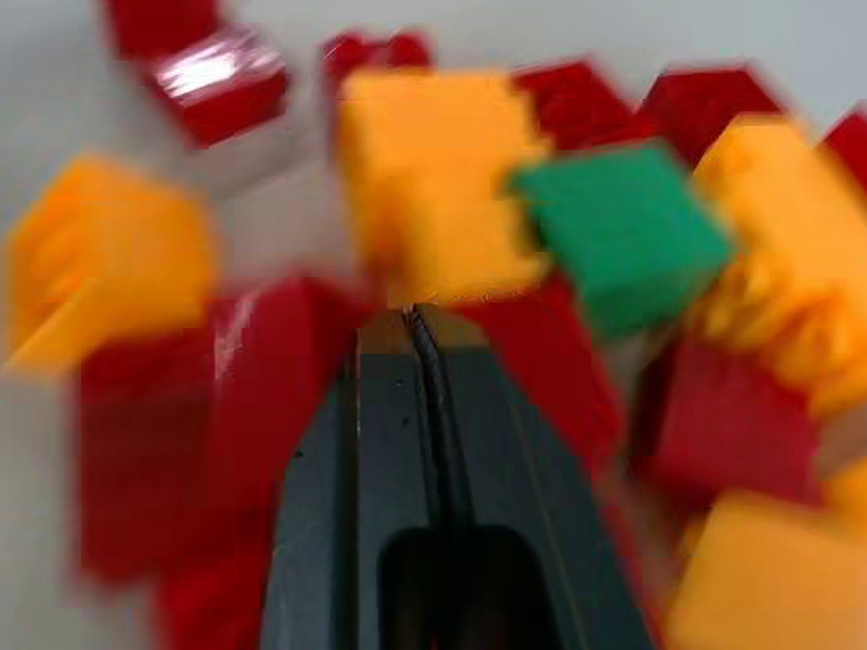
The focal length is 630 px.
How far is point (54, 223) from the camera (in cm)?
11.5
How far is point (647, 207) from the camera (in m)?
0.120
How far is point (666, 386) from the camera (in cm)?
11.8
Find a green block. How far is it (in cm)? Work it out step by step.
Pixel: (619, 217)
Edges: (586, 156), (677, 313)
Span in pixels = sqrt((677 - 586)**2 + (313 - 156)**2) = 181 px
Physical span ~ 3.7 cm
Distance = focal length * physical span / span in pixels = 630 * 3.7 / 181 = 12.9 cm
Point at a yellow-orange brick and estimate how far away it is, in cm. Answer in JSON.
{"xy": [807, 297], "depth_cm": 11.5}
